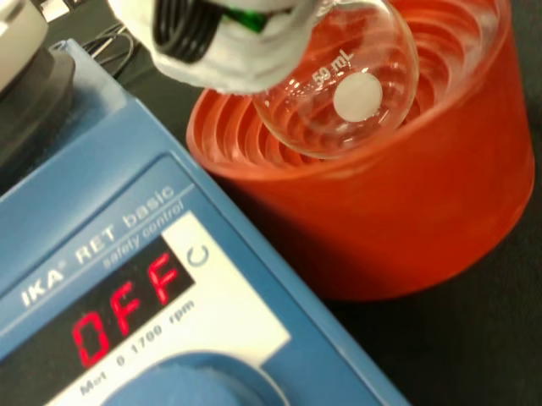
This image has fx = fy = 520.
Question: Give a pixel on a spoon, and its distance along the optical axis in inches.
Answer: Spoon not visible

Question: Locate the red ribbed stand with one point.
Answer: (399, 212)

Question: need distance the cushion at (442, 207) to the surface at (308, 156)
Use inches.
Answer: No cushion visible

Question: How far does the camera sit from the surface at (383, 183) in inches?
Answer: 4.6 inches

